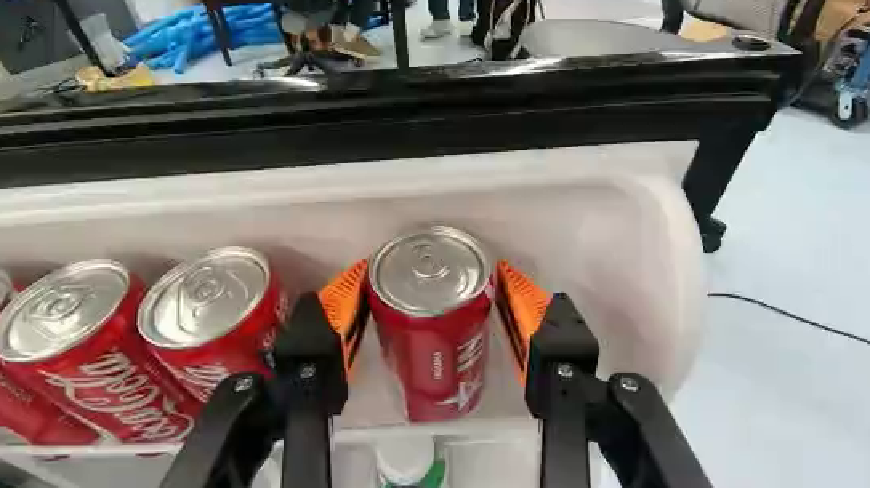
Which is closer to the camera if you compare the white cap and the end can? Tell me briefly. The end can is nearer the lens.
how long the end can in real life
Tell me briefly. Probably 100mm.
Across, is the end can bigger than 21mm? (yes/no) Yes
